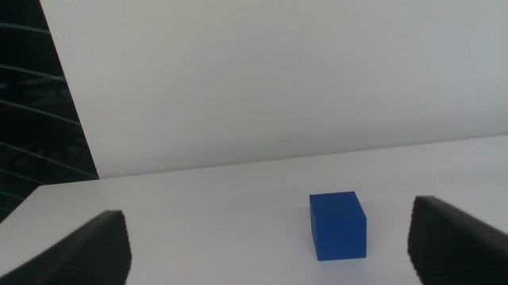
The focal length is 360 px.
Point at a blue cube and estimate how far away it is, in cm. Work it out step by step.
Position in the image: (337, 214)
Opposite edges: (336, 193), (341, 259)
Size in pixels = √((341 - 336)² + (259 - 193)²) = 66 px
Actual size ≈ 6.7 cm
Distance from the camera = focal length × actual size / size in pixels = 360 × 6.7 / 66 = 36.5 cm
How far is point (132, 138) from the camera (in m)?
0.626
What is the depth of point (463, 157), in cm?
53.8
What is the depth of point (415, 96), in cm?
60.9
